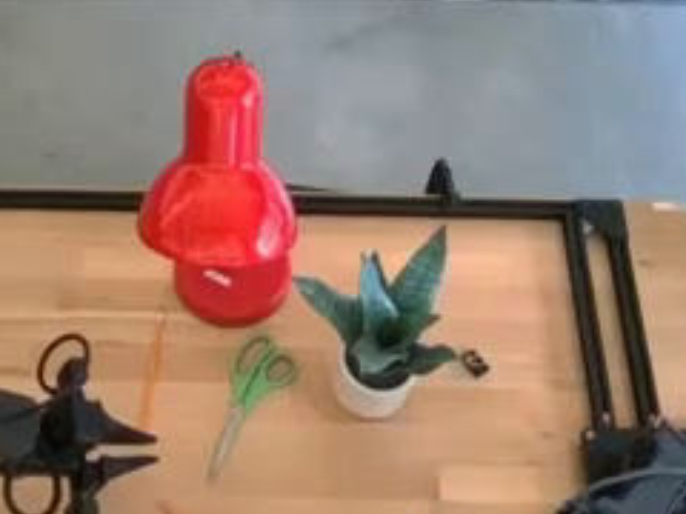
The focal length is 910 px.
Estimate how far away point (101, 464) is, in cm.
89.9
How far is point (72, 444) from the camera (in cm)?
83.6
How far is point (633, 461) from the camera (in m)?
0.919
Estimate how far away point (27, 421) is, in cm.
80.1
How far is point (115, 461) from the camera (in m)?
0.912
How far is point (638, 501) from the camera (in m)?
0.790
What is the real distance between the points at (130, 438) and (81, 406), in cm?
11.3
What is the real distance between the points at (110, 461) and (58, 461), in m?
0.054
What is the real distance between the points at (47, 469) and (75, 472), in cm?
3.0
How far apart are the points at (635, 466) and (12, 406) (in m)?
0.611
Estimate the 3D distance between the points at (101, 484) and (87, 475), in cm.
1.8
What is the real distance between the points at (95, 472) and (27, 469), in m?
0.066
